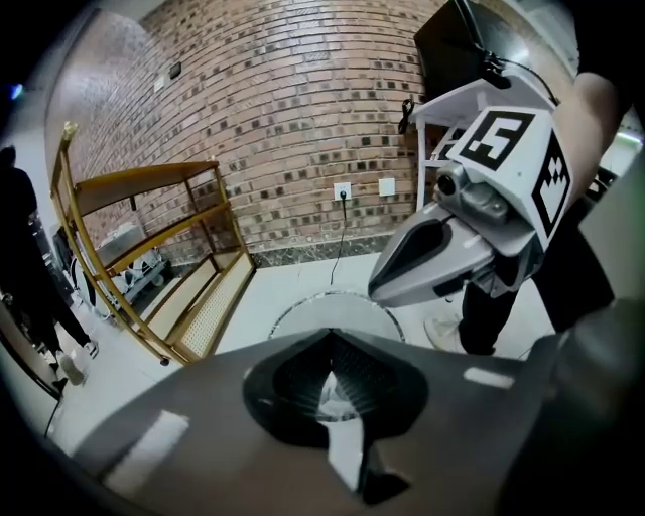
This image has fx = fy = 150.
Range to point (314,266)? Answer in a sentence.
From where the picture was taken, point (314,266) is about 0.890 m away.
Range to point (448,137)? Answer in a sentence.
From where the picture was taken, point (448,137) is about 0.414 m away.
Range to point (267,175)? Answer in a sentence.
From where the picture was taken, point (267,175) is about 0.695 m away.
Range to point (315,311)? Answer in a sentence.
From where the picture was taken, point (315,311) is about 0.323 m away.
Range to point (426,171)? Answer in a sentence.
From where the picture was taken, point (426,171) is about 0.677 m away.
